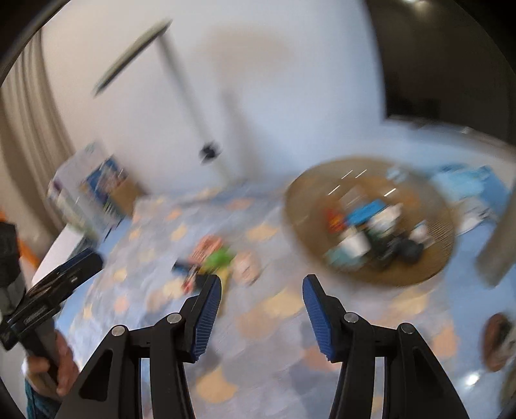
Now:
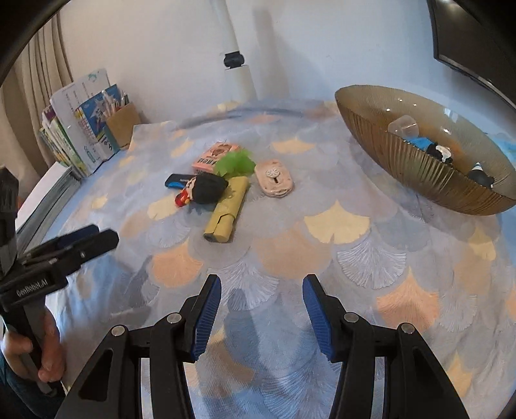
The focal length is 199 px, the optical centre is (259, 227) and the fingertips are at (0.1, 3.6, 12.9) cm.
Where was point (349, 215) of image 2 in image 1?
[295, 297]
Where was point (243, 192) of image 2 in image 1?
[226, 279]
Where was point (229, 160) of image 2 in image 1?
[214, 257]
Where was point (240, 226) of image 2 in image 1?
[226, 305]
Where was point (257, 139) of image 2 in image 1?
[234, 229]
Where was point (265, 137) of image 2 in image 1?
[240, 225]
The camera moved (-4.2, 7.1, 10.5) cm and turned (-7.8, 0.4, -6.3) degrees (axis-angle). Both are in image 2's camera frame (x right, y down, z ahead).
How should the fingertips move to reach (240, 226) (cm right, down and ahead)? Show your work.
In image 1: (226, 305)
Lens distortion: too large to triangulate
Estimated depth ≈ 17.5 cm
Right of the camera = (x - centre x) * depth / focal length = (240 - 259) * 17.5 / 199 = -1.7 cm
Down from the camera = (y - centre y) * depth / focal length = (226 - 227) * 17.5 / 199 = -0.1 cm
From the fingertips = (right, down, depth) - fingertips = (-1.7, -0.1, 17.5) - (0.1, 3.6, 12.9) = (-1.8, -3.7, 4.6) cm
Between the fingers? no
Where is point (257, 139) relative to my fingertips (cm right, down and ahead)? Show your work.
In image 1: (234, 229)
Lens distortion: too large to triangulate
Estimated depth ≈ 26.3 cm
Right of the camera ≈ -0.3 cm
Down from the camera ≈ -12.4 cm
From the fingertips = (right, down, depth) - fingertips = (-0.3, -12.4, 26.3) - (0.1, 3.6, 12.9) = (-0.4, -16.0, 13.4) cm
Between the fingers? no
